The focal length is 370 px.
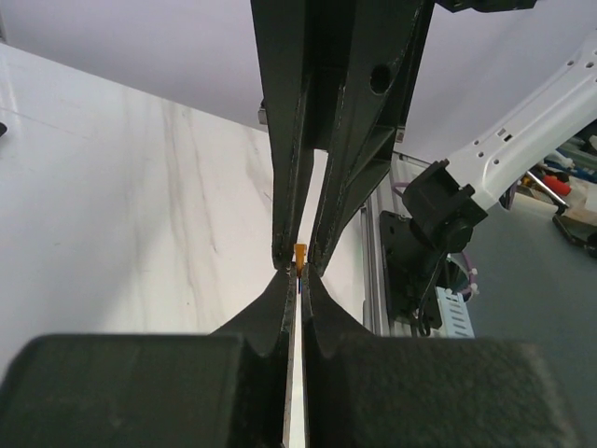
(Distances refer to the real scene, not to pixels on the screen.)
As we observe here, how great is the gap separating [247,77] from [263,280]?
0.379 meters

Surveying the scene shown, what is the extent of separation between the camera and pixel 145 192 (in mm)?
463

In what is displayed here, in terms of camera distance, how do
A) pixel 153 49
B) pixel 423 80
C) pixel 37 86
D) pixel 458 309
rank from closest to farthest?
pixel 458 309 → pixel 37 86 → pixel 153 49 → pixel 423 80

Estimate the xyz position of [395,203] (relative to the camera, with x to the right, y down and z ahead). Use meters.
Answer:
(0.165, -0.039, 0.620)

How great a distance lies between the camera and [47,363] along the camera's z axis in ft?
0.108

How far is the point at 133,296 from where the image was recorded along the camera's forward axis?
0.361m

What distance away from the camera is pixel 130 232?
0.413 meters

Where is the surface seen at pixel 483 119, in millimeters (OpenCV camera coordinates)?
(354, -202, 692)

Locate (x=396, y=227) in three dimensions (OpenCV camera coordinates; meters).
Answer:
(0.148, 0.002, 0.551)

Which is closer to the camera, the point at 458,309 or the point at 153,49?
the point at 458,309

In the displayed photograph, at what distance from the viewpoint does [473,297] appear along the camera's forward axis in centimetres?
52.4

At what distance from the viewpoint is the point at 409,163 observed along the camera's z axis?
73.6 centimetres

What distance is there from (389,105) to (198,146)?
1.454ft

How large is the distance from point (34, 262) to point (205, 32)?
1.395 feet

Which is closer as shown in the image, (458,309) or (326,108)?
(326,108)

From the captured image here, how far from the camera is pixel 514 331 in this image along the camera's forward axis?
19.78 inches

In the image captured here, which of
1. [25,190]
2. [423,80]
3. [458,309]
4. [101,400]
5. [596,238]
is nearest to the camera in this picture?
[101,400]

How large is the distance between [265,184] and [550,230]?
0.604 meters

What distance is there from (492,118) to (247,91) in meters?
0.462

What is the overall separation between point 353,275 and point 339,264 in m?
0.023

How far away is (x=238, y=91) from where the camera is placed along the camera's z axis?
0.640 metres

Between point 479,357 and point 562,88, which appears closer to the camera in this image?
point 479,357

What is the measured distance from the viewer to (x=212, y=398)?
0.031 metres
